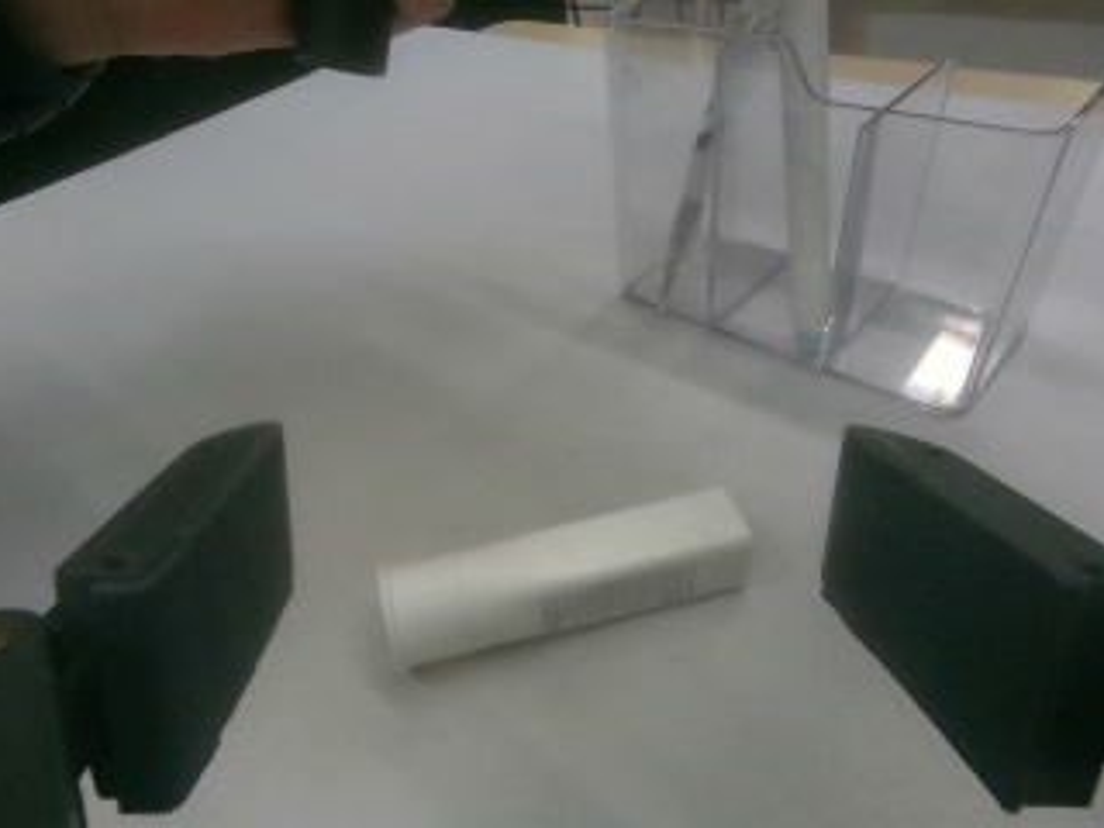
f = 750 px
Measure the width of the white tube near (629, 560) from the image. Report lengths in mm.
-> 24 millimetres
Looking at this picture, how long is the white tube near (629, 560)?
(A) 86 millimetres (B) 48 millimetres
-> A
